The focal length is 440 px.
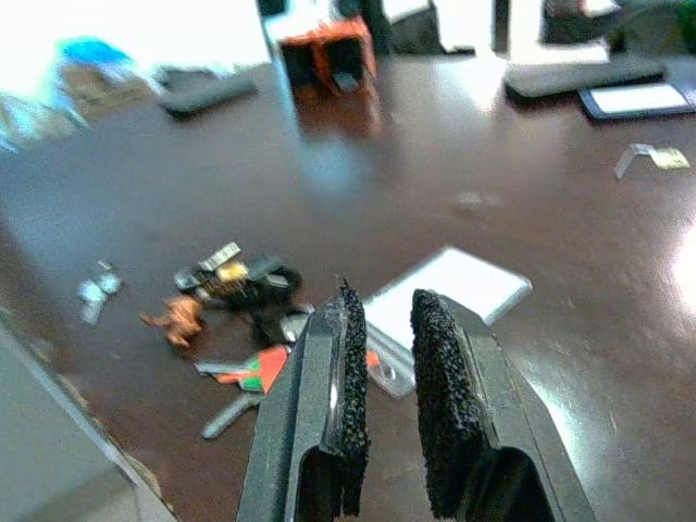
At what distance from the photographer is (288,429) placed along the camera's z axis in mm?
71

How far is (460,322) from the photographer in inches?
3.54

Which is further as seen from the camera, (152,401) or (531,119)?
(531,119)

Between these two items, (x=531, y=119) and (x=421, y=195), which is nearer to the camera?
(x=421, y=195)

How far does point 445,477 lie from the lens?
74 mm

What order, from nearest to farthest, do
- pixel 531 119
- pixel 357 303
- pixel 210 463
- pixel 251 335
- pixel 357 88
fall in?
pixel 357 303
pixel 210 463
pixel 251 335
pixel 531 119
pixel 357 88

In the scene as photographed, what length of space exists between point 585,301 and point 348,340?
0.172 meters

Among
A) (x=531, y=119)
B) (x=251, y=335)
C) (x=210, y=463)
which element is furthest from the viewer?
(x=531, y=119)

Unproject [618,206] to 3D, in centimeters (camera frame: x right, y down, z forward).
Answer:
(17.0, -3.1, 27.5)

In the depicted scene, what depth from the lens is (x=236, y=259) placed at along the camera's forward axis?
29.3 cm

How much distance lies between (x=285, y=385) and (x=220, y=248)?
24.4 centimetres

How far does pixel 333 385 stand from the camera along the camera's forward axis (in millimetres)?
76

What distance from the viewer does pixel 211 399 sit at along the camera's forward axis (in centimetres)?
20.1

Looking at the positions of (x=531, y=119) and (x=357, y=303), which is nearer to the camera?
(x=357, y=303)

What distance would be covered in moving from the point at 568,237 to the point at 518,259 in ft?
0.117

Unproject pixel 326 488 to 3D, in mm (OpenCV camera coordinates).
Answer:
(-3, 37, 69)

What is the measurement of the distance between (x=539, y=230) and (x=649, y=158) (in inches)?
4.96

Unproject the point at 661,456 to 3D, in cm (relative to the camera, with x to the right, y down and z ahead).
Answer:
(10.6, 6.7, 14.8)

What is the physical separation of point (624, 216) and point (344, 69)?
19.07 inches

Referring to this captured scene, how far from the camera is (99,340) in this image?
0.821ft

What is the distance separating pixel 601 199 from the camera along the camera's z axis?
0.284 metres

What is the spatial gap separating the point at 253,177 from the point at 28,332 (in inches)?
8.51

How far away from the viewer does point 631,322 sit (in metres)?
0.198
